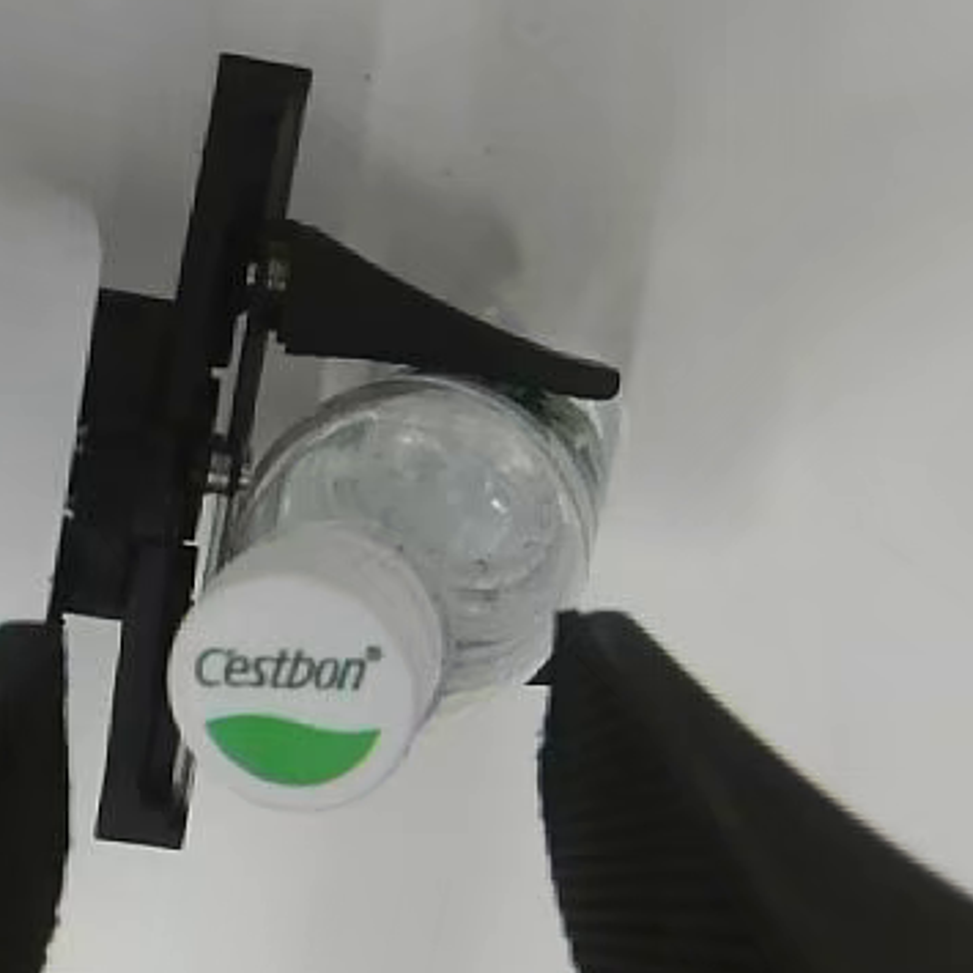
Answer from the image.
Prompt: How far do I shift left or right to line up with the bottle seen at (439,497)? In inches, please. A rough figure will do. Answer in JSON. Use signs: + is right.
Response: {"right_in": 1}

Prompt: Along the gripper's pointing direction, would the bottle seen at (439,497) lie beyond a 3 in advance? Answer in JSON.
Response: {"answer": true}

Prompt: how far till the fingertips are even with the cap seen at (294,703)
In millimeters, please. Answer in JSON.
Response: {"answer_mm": 37}

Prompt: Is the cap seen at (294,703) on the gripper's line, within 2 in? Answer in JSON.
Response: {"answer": true}

